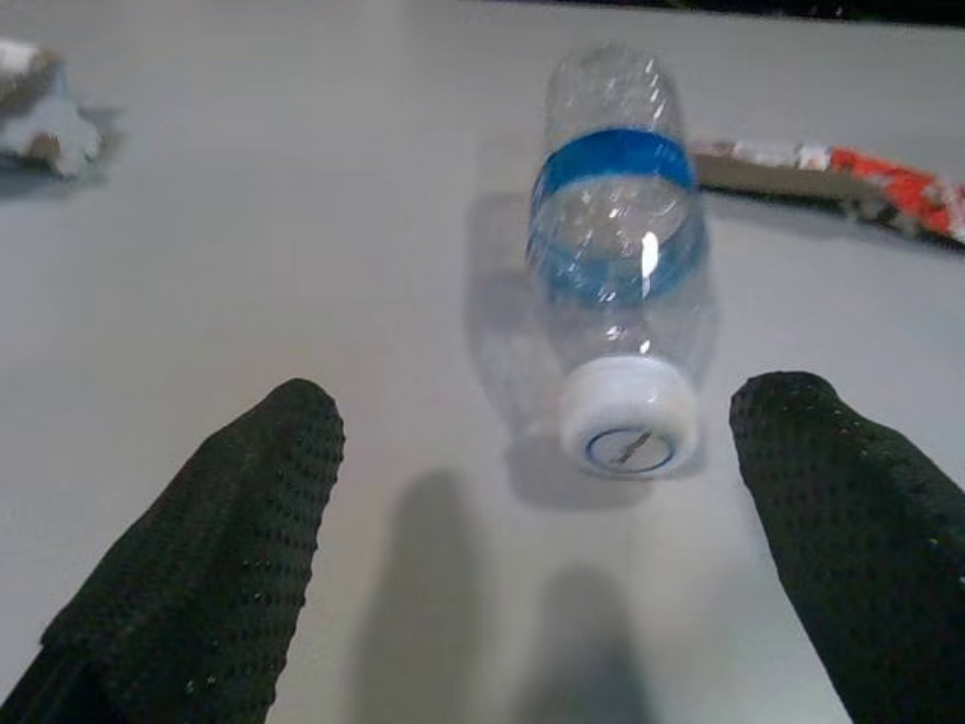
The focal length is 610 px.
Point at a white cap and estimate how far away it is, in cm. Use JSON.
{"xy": [628, 406], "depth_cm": 12.1}
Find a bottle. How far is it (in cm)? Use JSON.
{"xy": [618, 237], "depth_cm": 15.4}
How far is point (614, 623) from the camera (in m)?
0.116
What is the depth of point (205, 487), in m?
0.066
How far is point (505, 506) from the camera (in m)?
0.135
